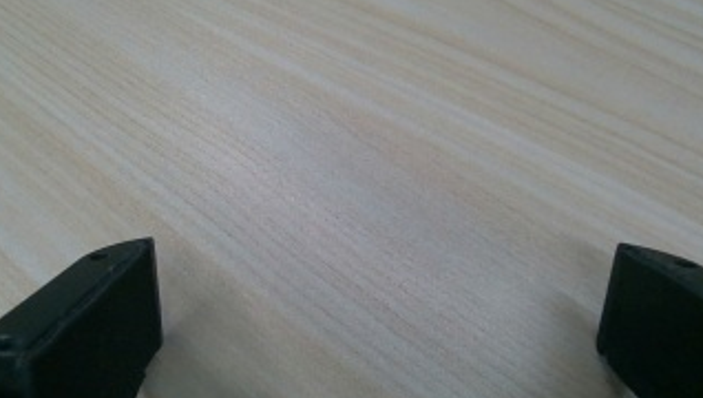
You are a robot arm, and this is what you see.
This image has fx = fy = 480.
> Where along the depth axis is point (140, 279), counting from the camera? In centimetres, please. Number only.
7.3
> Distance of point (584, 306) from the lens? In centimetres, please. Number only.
10.5
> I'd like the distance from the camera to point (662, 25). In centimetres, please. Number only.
14.8
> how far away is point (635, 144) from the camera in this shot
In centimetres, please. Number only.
12.6
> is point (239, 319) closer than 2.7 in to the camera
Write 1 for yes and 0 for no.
0
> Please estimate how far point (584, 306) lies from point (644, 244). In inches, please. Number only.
0.9
